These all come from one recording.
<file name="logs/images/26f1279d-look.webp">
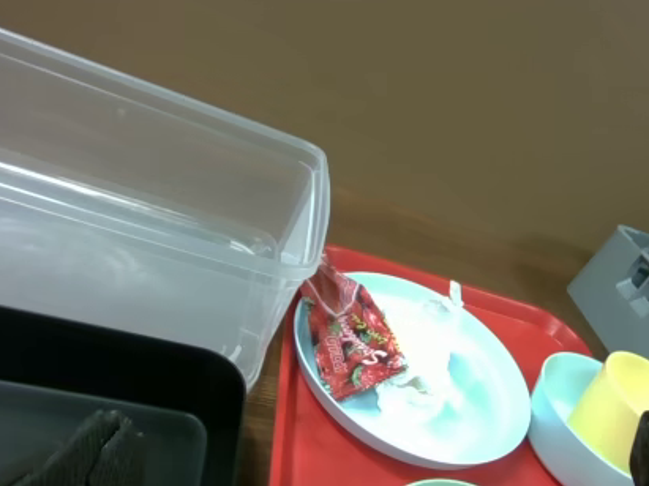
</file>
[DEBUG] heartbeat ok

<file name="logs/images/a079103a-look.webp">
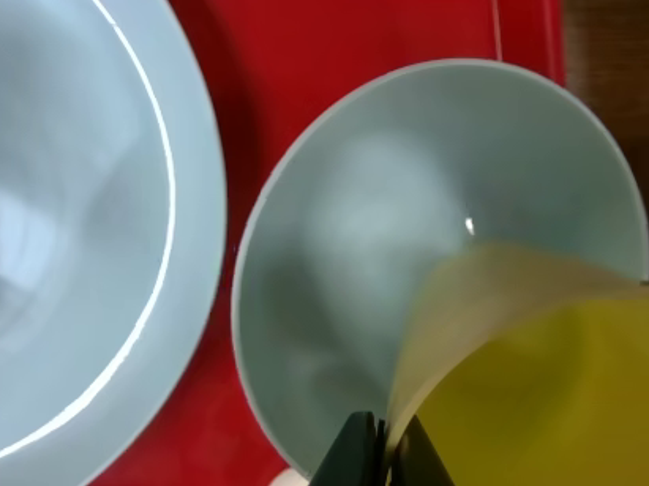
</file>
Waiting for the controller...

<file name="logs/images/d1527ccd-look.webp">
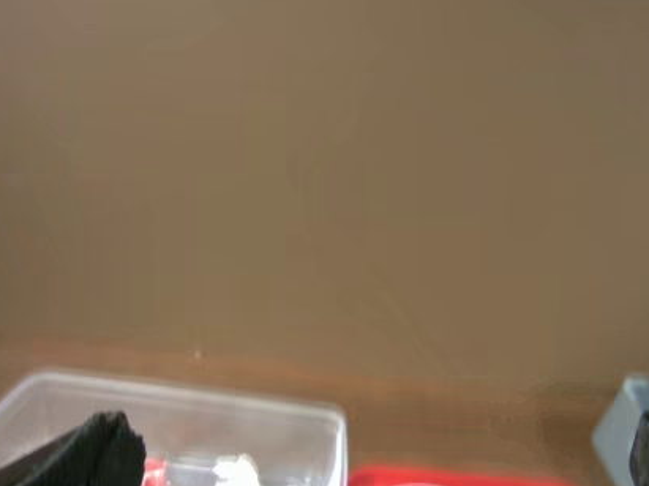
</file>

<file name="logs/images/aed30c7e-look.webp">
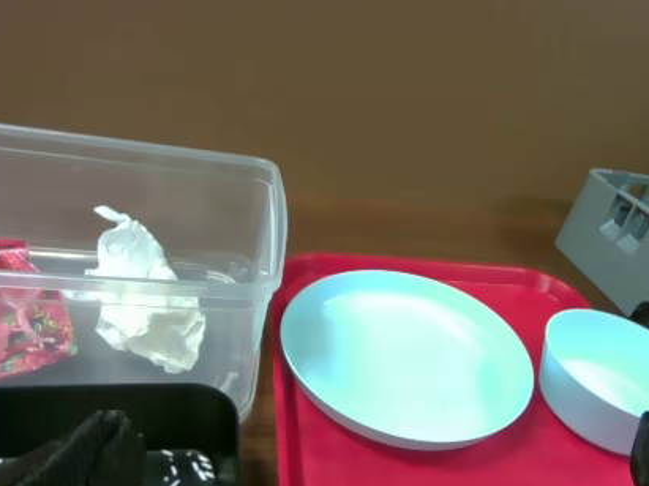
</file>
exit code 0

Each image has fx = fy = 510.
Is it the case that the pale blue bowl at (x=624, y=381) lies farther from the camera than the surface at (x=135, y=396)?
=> Yes
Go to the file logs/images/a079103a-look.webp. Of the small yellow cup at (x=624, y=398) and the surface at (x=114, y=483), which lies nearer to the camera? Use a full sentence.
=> Between the small yellow cup at (x=624, y=398) and the surface at (x=114, y=483), the one closer to the camera is the small yellow cup at (x=624, y=398).
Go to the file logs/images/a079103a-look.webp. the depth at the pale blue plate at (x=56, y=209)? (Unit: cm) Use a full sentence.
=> The pale blue plate at (x=56, y=209) lies at roughly 14.5 centimetres from the camera.
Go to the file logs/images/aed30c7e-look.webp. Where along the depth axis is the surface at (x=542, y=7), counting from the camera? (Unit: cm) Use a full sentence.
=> The camera sees the surface at (x=542, y=7) at a depth of 55.1 centimetres.
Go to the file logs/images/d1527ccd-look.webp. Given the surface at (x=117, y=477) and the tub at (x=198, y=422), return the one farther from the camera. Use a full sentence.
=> Seen from the camera, of the surface at (x=117, y=477) and the tub at (x=198, y=422) the further one is the tub at (x=198, y=422).
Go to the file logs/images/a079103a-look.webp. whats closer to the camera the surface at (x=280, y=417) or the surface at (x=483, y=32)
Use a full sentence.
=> For the surface at (x=280, y=417) versus the surface at (x=483, y=32), closer to the camera is the surface at (x=280, y=417).
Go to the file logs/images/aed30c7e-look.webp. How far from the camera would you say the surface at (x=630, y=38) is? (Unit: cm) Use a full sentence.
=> The surface at (x=630, y=38) sits 57.5 centimetres from the camera.
